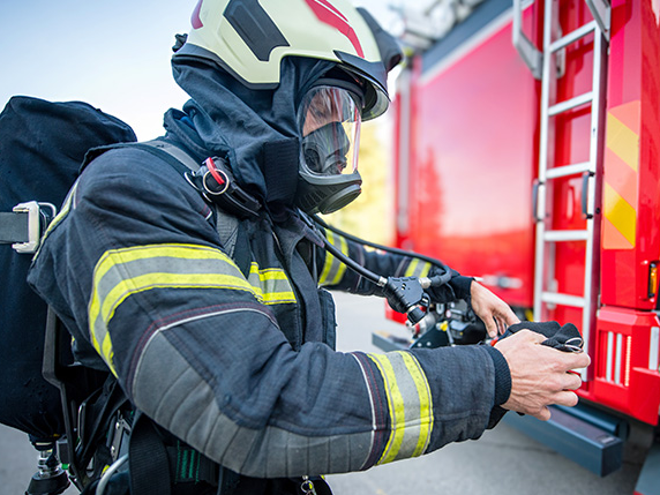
Estimate how far from the lens the black glove is. -> 0.793 m.
Estimate how far from the lens the reflective stripe on sleeve @ [152, 276] is. -> 0.623 m.
Estimate how far from the lens the firefighter jacket is. -> 0.639 m.
